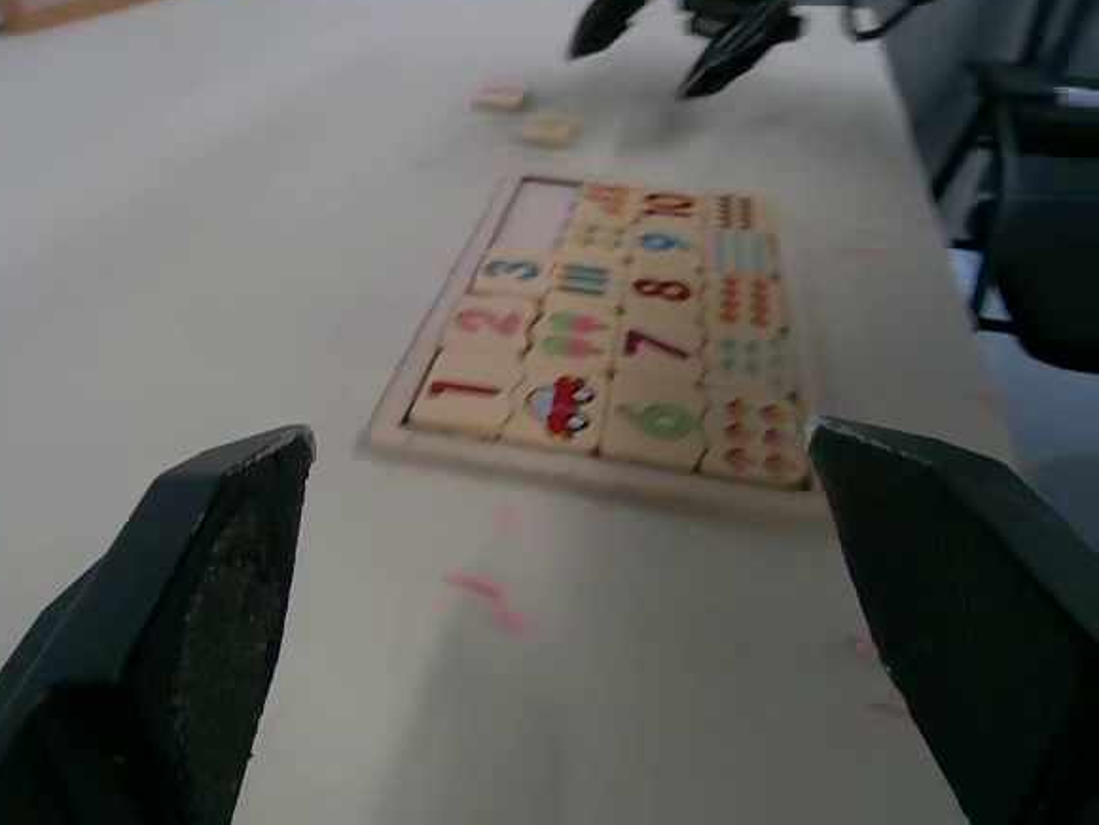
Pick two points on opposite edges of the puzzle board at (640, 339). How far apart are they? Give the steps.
Actual size ≈ 12.9 cm
Opposite edges: (435, 305), (814, 368)
Size in pixels = sqrt((814 - 435)^2 + (368 - 305)^2) = 384 px
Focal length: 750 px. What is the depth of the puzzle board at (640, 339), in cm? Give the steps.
Depth = focal length * actual size / size in pixels = 750 * 12.9 / 384 = 25.2 cm
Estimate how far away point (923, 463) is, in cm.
7.8
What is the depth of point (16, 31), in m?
0.564
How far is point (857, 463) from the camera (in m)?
0.091
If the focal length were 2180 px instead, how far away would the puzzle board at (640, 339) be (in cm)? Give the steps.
Depth = focal length * actual size / size in pixels = 2180 * 12.9 / 384 = 73.2 cm
